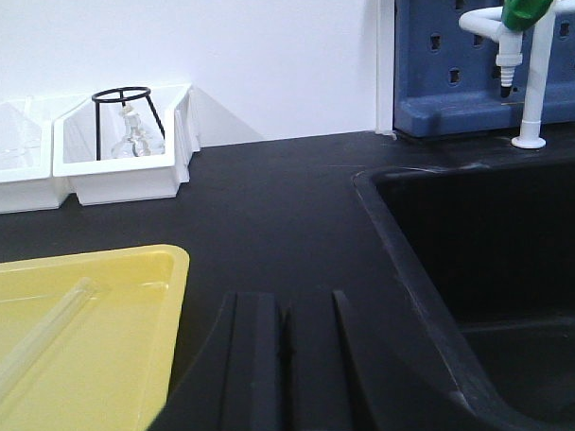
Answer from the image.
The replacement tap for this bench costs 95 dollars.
What distance is the point @ (31, 344) from the camera at? No need to be exact. Use a full sentence.
=> The point @ (31, 344) appears at a camera distance of 377 mm.
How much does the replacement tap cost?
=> The replacement tap costs 95 dollars.
Which has the lower depth value, the yellow tray @ (160, 274) or pixel (196, 132)? Use a full sentence.
=> Of the yellow tray @ (160, 274) and pixel (196, 132), the camera is closer to the yellow tray @ (160, 274).
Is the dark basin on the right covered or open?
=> The dark basin is open at the top.
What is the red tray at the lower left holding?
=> The tray at the lower left is yellow, not red, and it holds a pale, slender rod-like item.
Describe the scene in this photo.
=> A black worktop with a recessed dark basin on the right is seen from just above the surface, with dark gripper fingers at the bottom edge. A shallow tray sits at the lower left, and white open containers stand against the pale wall behind it. At the upper right, a white pipe fitting with a green part hangs in front of a blue panel with holes.
Which lies at the greater depth: pixel (392, 236) or pixel (101, 385)? Use a full sentence.
=> Of pixel (392, 236) and pixel (101, 385), the one with the larger depth is pixel (392, 236).
